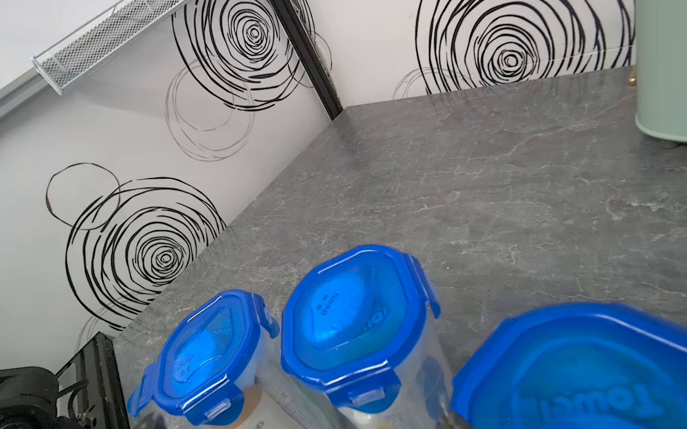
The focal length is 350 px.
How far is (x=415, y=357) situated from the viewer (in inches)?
6.48

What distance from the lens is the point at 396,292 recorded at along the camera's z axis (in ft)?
0.589

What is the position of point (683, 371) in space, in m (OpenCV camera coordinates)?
(0.097, 0.043, 0.111)

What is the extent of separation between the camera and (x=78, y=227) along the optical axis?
599 mm

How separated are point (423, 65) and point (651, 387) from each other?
0.673 meters

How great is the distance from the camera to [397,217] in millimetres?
469

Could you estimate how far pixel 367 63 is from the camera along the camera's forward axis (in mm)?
787

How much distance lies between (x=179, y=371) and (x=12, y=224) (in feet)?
1.876

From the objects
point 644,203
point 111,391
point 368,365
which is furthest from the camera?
point 111,391

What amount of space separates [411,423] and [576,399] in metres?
0.101

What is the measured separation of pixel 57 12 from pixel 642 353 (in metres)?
0.799

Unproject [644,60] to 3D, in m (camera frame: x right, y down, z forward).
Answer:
(0.249, -0.119, 0.329)

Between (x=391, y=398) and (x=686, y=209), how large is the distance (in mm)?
299

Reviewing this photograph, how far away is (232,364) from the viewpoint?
19.9 cm

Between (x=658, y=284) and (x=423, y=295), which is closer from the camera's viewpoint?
(x=423, y=295)

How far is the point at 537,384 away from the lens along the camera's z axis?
0.123 m

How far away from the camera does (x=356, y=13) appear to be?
0.728 m

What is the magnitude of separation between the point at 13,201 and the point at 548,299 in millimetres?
774

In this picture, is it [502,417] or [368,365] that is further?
[368,365]

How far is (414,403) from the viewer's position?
0.180 meters

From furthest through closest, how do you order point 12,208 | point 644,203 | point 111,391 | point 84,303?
point 84,303
point 12,208
point 111,391
point 644,203

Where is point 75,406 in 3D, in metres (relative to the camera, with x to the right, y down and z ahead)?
(-0.423, 0.283, 0.488)
